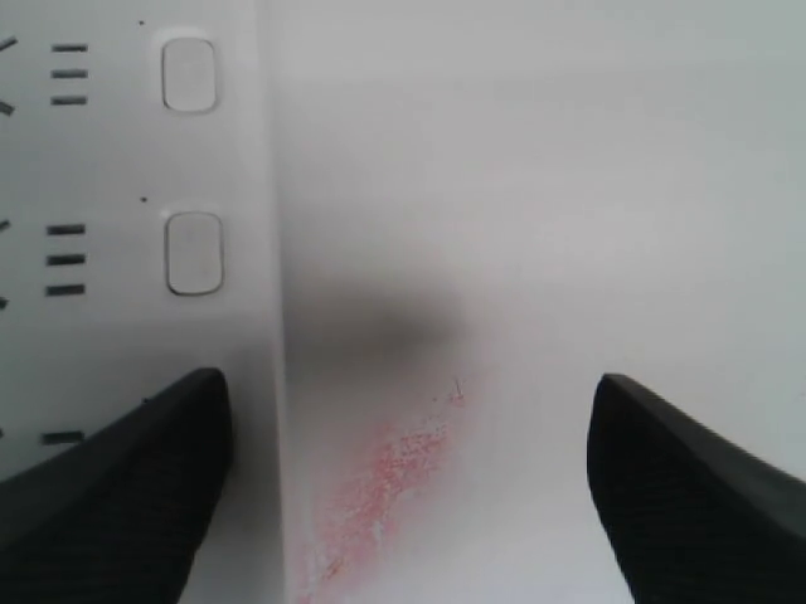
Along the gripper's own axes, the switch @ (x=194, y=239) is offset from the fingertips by 4.5 centimetres to the left, 3.5 centimetres up and 2.4 centimetres forward.
